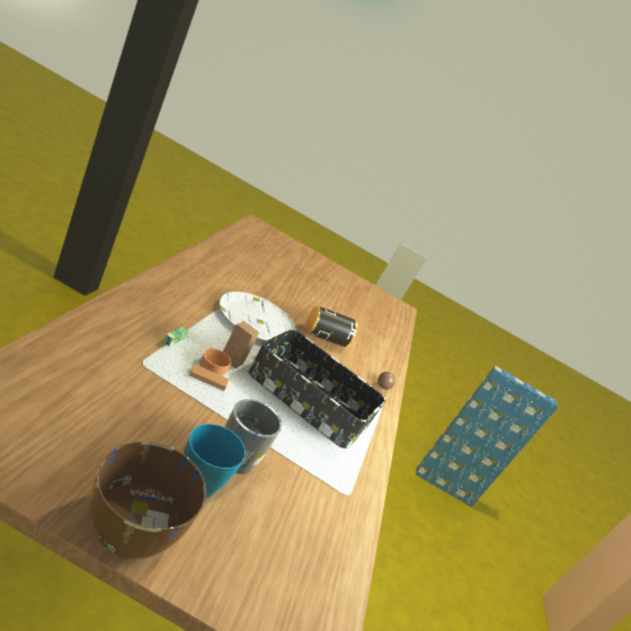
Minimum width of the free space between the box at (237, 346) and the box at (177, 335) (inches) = 3
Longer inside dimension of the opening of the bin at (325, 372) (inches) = 10
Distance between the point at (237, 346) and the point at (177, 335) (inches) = 5
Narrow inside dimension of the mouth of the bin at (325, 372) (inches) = 5
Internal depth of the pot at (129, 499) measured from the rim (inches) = 3
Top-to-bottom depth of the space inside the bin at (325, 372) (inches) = 3
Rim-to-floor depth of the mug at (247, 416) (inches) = 3
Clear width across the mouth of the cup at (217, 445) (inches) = 3
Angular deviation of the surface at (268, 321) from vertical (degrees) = 90
